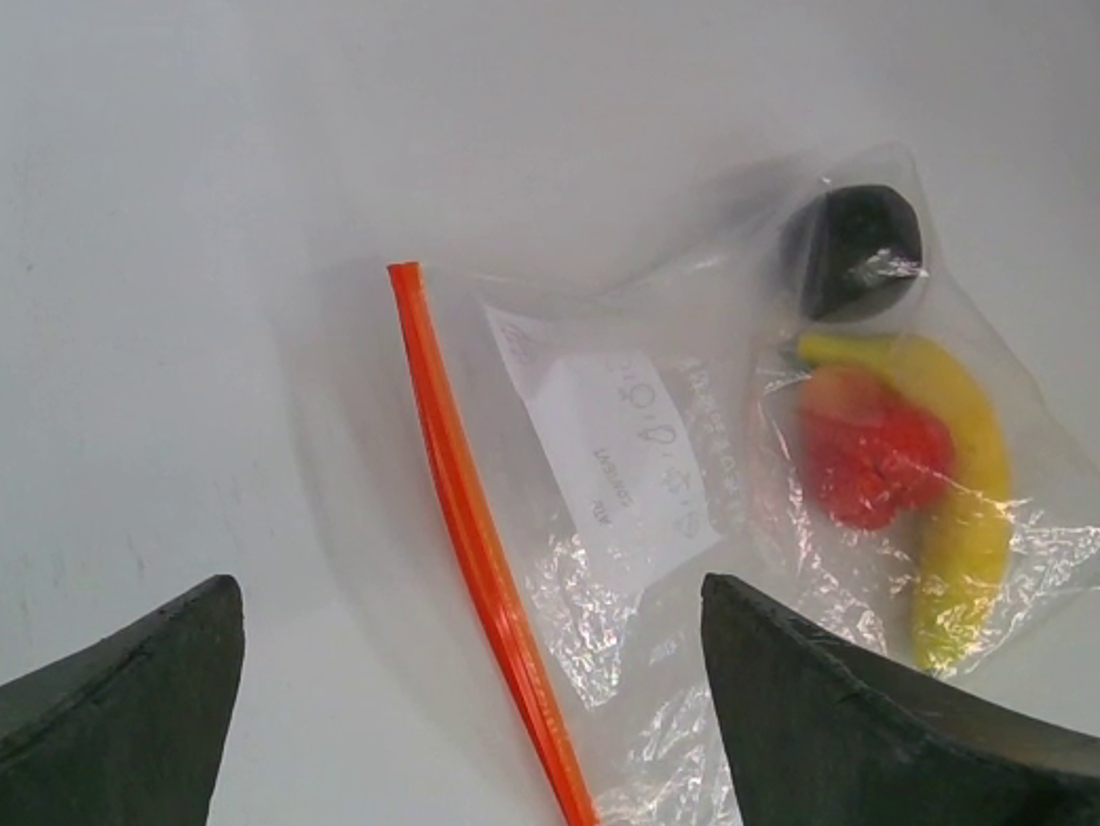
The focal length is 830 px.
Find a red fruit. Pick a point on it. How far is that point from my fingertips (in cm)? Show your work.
Where the fingertips would meet: pixel (471, 596), depth: about 14.9 cm
Red fruit: pixel (868, 455), depth: about 34.2 cm
Forward = object depth - fingertip depth = 34.2 - 14.9 = 19.3 cm
Right of the fingertips: about 16.3 cm
Down from the fingertips: about -3.5 cm
Distance = sqrt(forward^2 + right^2 + down^2) = sqrt(19.3^2 + 16.3^2 + (-3.5)^2) = 25.5 cm
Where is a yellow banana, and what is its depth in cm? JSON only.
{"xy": [963, 493], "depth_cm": 35.1}
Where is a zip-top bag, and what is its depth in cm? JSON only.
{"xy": [647, 514], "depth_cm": 30.1}
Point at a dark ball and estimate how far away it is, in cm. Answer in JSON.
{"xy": [854, 248], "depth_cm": 35.8}
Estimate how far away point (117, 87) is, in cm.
41.7
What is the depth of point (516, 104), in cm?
43.1
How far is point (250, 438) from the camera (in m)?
0.37
